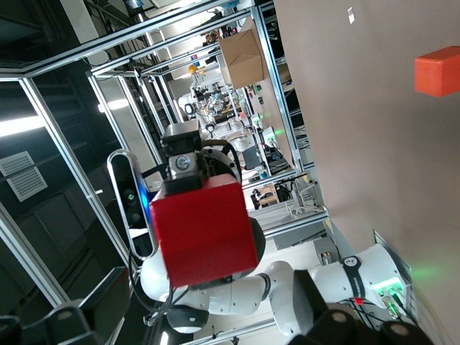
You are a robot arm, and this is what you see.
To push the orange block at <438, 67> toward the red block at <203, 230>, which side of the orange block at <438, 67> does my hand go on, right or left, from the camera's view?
Right
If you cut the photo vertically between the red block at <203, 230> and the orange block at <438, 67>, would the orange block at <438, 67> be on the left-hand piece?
No
